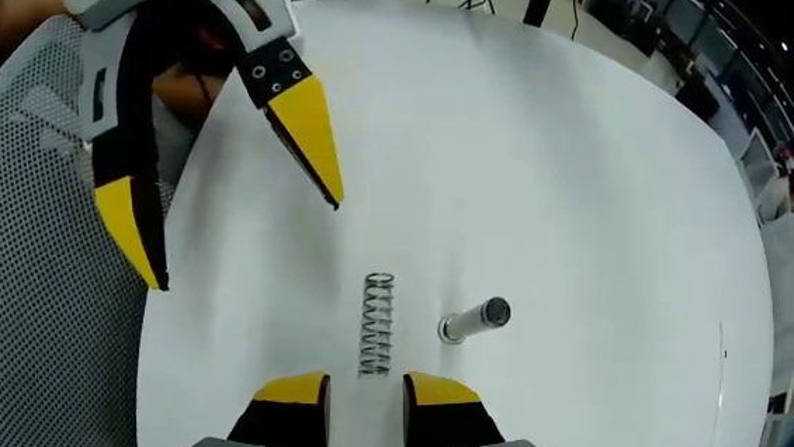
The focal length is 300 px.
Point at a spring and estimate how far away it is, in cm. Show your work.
Position in the image: (380, 283)
Opposite edges: (374, 373), (379, 272)
Apparent span = √((379 - 374)² + (373 - 272)²) = 101 px
Real span ≈ 5.4 cm
Depth = focal length × real span / apparent span = 300 × 5.4 / 101 = 16.0 cm
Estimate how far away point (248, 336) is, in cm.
15.0
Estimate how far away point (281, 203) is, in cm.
18.1
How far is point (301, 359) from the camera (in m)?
0.145
